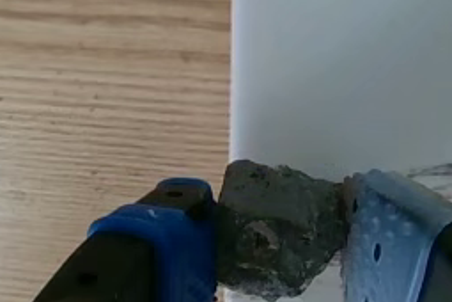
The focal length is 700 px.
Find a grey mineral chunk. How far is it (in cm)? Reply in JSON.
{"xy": [279, 222], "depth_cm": 12.6}
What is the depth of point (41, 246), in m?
0.154
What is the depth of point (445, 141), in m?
0.114
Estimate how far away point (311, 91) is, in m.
0.116
